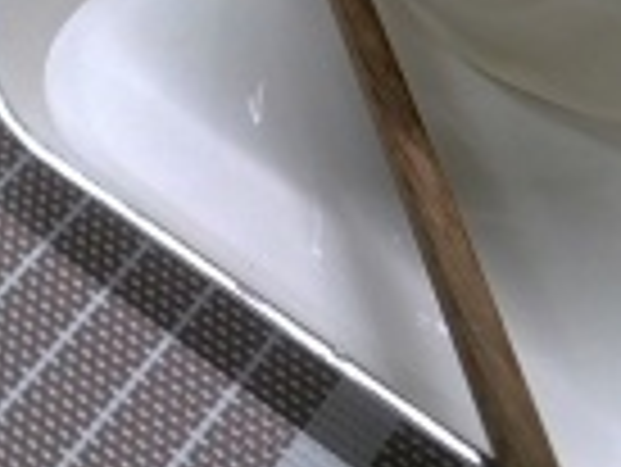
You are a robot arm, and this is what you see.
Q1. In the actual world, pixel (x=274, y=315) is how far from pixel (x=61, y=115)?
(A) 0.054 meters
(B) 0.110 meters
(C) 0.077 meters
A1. A

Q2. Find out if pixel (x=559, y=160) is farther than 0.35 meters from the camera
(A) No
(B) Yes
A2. A

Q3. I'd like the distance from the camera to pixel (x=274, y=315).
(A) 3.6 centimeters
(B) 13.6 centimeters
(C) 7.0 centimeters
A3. B

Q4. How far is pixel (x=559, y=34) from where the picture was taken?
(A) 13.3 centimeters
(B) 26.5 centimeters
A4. A

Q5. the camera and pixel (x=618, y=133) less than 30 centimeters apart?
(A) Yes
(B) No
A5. A

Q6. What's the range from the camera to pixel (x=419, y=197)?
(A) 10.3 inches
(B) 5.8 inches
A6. B

